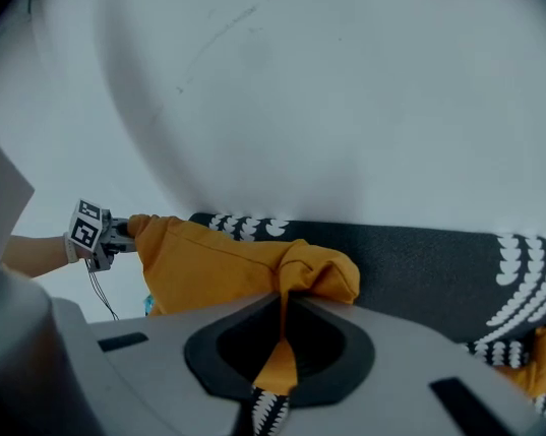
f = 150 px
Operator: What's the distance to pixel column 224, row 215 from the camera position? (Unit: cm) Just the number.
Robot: 40.0
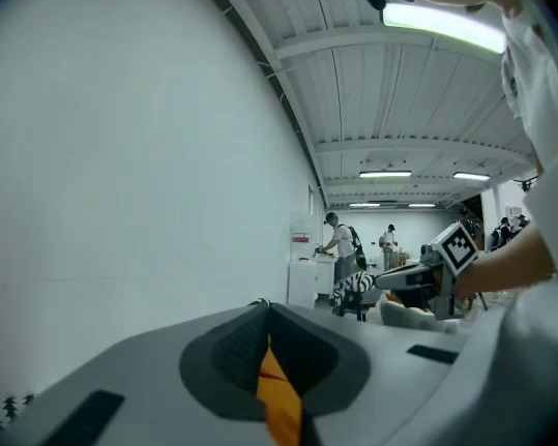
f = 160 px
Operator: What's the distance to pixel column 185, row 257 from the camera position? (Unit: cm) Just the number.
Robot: 52.1
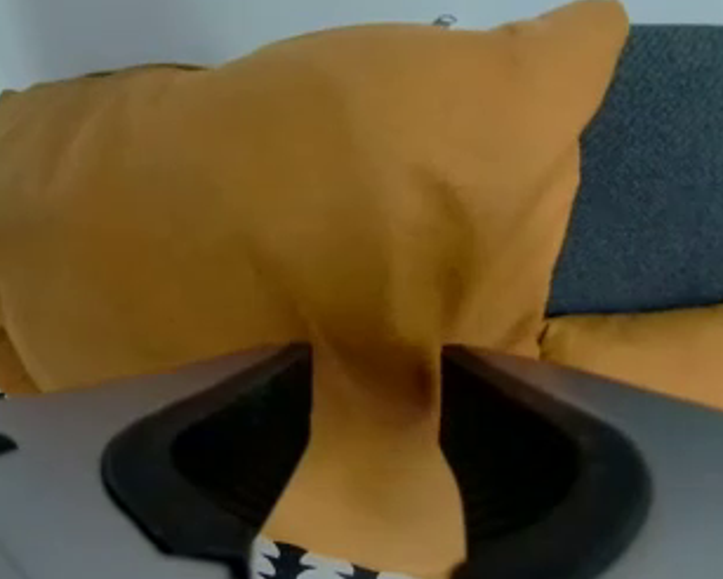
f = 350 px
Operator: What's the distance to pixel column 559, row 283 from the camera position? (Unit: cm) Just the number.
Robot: 26.2
